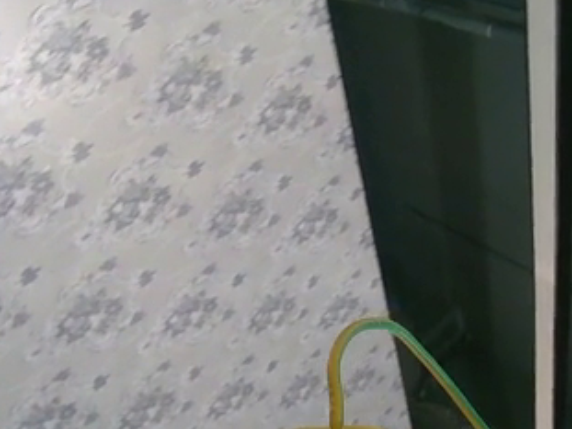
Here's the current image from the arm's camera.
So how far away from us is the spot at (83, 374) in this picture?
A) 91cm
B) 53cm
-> B)
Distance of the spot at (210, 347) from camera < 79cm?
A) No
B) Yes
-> B)
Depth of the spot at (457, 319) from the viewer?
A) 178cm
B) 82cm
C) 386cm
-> C)
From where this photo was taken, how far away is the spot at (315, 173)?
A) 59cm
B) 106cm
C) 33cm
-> A)
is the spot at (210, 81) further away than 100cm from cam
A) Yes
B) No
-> B)
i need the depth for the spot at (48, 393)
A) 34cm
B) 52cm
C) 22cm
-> B)
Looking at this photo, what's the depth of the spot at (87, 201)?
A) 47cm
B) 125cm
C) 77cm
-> A)
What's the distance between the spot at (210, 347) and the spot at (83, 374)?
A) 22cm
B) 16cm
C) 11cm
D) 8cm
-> C)
